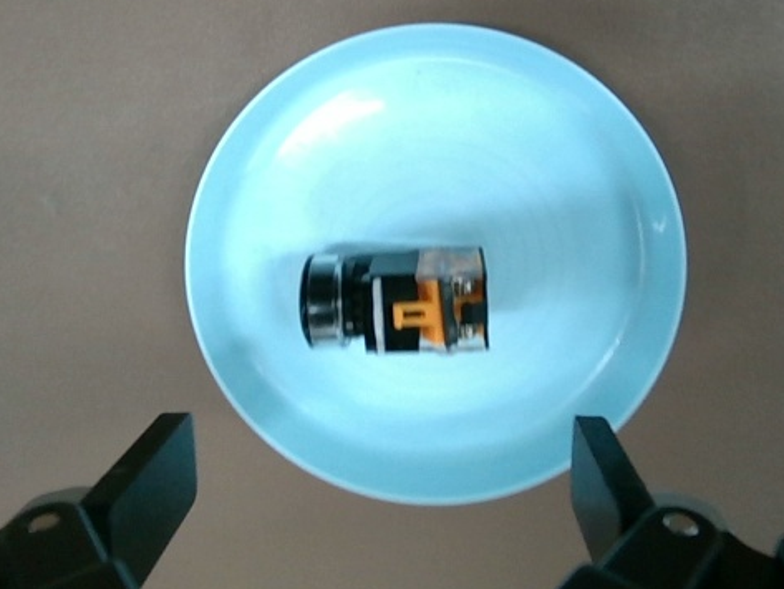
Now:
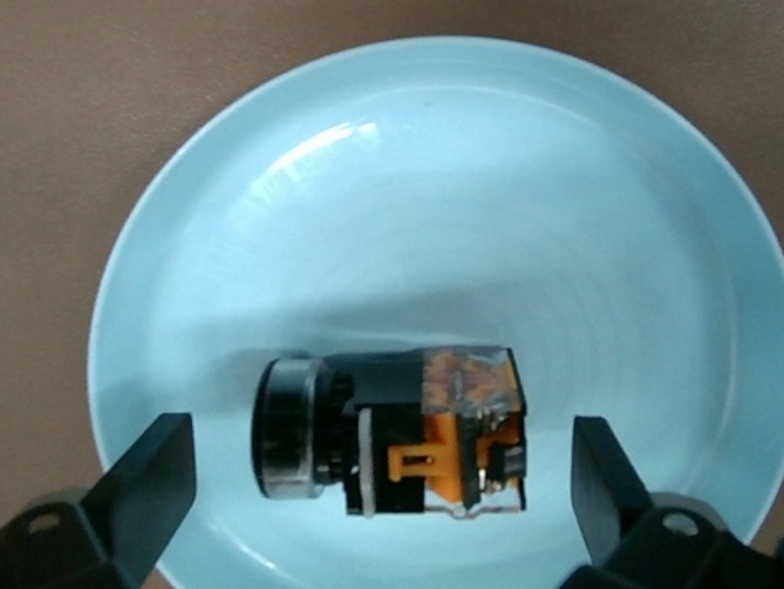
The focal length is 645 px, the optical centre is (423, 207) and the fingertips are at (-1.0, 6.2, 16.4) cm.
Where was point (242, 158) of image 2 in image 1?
[288, 113]
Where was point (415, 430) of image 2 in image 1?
[412, 293]
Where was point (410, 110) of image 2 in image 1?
[407, 77]
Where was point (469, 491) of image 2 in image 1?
[449, 335]
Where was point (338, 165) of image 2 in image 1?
[356, 116]
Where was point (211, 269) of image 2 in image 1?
[267, 194]
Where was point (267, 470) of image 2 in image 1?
[312, 327]
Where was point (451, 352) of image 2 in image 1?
[439, 250]
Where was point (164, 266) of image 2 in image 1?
[236, 191]
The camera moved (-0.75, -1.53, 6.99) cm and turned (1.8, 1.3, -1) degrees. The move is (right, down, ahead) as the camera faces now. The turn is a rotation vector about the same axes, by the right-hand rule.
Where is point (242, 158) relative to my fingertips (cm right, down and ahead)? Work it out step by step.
Same point in image 1: (288, 113)
Lens distortion: small
With the camera's turn undone = (288, 113) rotated by (-1.8, -1.3, 1) degrees = (275, 131)
Disparity in x = 275 - 242 = 33 px
Pixels from centre = 275 - 423 = -148 px
Depth = (focal length * move right - pixels from centre * move ahead) / disparity = (645 * (-0.75) - (-148) * 6.99) / 33 = (-483.75 - (-1034.52)) / 33 = 550.77 / 33 = 16.7 cm
Right of the camera = (x - centre x) * depth / focal length = (242 - 423) * 16.7 / 645 = -4.7 cm
Down from the camera = (y - centre y) * depth / focal length = (158 - 207) * 16.7 / 645 = -1.3 cm
Offset = (right, down, depth) - fingertips = (-4.7, -1.3, 16.7) - (-1.0, 6.2, 16.4) = (-3.7, -7.5, 0.3) cm
Would the fingertips close on that exact spot? no
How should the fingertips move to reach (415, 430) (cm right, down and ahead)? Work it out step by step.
Same point in image 1: (412, 293)
Lens distortion: small
With the camera's turn undone = (412, 293) rotated by (-1.8, -1.3, 1) degrees = (396, 313)
Disparity in y = 313 - 430 = -117 px
Pixels from centre = 313 - 207 = 106 px
Depth = (focal length * move down - pixels from centre * move ahead) / disparity = (645 * (-1.53) - 106 * 6.99) / (-117) = (-986.85 - 740.94) / (-117) = -1727.79 / (-117) = 14.8 cm
Right of the camera = (x - centre x) * depth / focal length = (415 - 423) * 14.8 / 645 = -0.2 cm
Down from the camera = (y - centre y) * depth / focal length = (430 - 207) * 14.8 / 645 = 5.1 cm
Offset = (right, down, depth) - fingertips = (-0.2, 5.1, 14.8) - (-1.0, 6.2, 16.4) = (0.8, -1.1, -1.6) cm
Would the fingertips close on that exact spot? maybe
